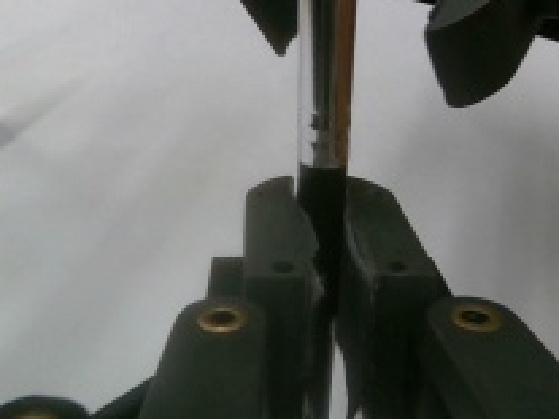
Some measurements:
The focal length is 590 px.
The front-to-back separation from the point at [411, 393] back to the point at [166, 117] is 23.1 cm.
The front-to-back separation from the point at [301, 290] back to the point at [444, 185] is 22.9 cm.
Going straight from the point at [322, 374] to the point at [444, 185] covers 22.7 cm.
